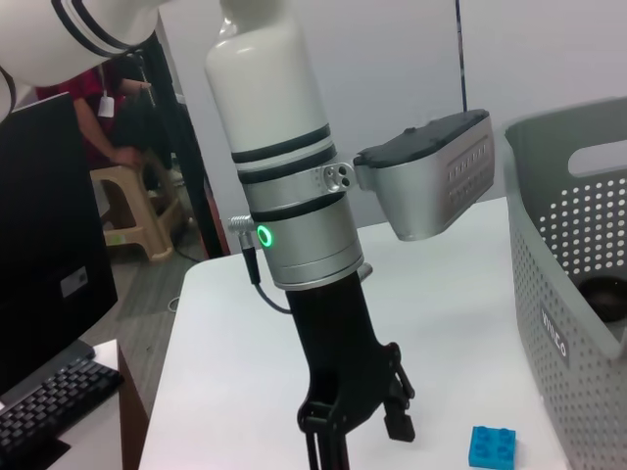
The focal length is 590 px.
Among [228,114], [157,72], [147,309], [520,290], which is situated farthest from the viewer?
[147,309]

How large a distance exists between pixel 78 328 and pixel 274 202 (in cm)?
71.7

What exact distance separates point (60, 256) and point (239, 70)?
655mm

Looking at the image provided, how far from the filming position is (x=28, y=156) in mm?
778

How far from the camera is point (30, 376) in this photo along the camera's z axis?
3.112 feet

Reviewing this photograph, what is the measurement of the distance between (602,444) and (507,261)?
0.338 m

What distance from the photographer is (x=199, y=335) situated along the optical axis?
663 mm

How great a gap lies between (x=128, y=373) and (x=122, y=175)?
1612mm

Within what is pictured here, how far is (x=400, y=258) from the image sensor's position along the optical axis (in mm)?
721

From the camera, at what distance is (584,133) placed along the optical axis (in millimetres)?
506

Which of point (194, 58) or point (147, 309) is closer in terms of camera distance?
point (194, 58)

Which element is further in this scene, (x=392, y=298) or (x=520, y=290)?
(x=392, y=298)

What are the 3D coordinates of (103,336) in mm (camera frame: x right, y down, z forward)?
(-797, 360, 2205)

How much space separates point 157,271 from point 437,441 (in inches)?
89.31

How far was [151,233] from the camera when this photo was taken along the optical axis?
2661 mm

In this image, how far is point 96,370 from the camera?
96.1cm

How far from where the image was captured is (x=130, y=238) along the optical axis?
2.691 m

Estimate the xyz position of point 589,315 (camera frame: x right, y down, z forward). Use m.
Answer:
(0.144, 0.041, 0.319)

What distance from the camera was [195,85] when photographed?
838 millimetres

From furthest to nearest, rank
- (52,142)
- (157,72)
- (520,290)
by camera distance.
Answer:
(157,72) > (52,142) > (520,290)

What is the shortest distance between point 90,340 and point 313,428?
2037mm

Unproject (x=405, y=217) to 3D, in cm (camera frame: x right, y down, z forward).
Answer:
(4.8, -1.2, 33.5)

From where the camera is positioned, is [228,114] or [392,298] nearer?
[228,114]
